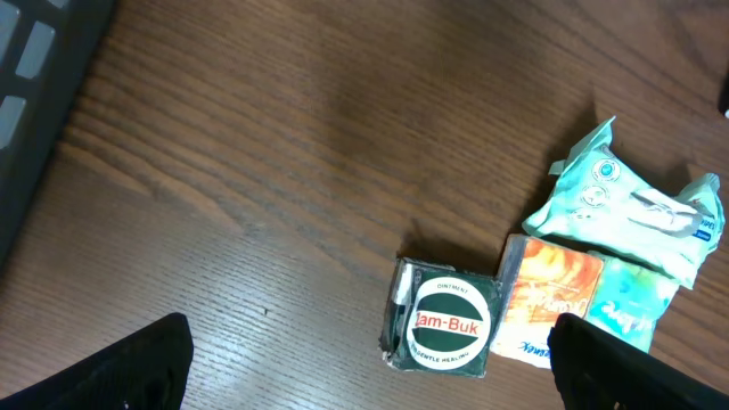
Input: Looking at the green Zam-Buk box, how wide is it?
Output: 2.6 in.
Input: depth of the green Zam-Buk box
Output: 8.4 in.
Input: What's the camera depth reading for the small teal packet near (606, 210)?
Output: 8.3 in.
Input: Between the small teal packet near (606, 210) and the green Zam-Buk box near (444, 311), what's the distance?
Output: 4.3 in.
